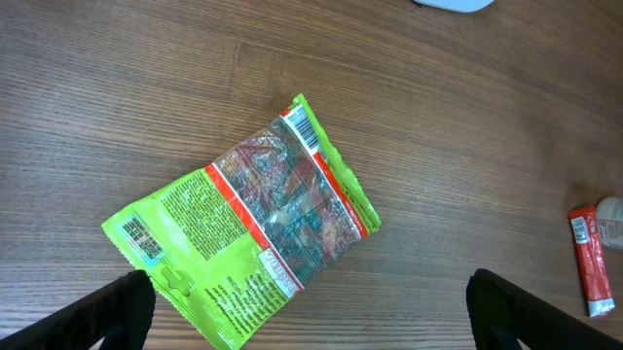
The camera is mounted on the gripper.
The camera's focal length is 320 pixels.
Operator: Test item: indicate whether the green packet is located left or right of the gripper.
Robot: Left.
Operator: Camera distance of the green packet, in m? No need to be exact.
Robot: About 0.25 m.
